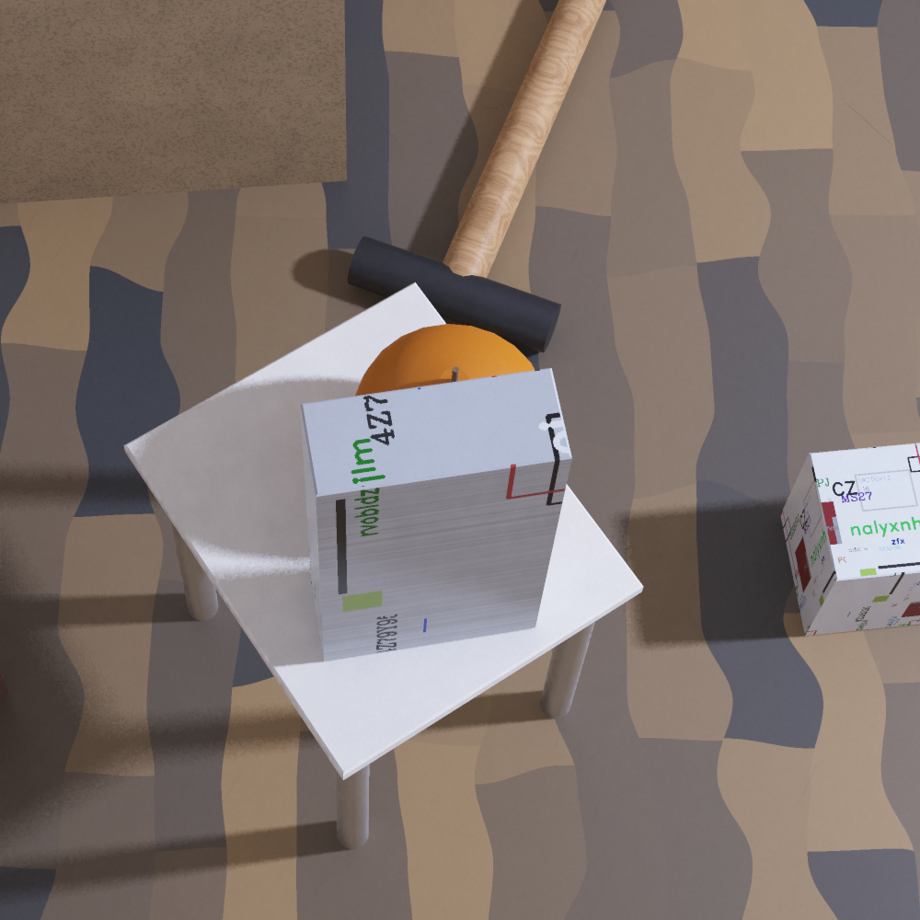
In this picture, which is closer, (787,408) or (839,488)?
(839,488)

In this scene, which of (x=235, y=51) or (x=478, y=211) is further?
(x=478, y=211)

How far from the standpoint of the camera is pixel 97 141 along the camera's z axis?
1.074 meters

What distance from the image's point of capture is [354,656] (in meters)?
0.835

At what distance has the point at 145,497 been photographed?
3.440ft

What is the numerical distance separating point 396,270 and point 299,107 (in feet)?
0.318

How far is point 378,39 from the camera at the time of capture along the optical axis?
117.4 centimetres

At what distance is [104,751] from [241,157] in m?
0.324

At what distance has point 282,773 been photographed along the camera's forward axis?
0.991 metres

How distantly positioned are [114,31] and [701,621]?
406mm

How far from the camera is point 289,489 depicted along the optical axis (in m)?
0.864

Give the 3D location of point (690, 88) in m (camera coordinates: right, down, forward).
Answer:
(0.130, -0.209, 1.168)

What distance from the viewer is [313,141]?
3.592ft

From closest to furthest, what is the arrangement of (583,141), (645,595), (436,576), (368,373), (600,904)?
(436,576) < (368,373) < (600,904) < (645,595) < (583,141)

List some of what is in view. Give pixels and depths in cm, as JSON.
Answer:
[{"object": "box", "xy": [432, 510], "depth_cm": 71.3}]

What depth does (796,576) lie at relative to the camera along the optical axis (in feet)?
3.405

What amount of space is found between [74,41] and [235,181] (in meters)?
0.150

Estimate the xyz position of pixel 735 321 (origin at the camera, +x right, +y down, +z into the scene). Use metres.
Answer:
(0.147, -0.074, 1.106)
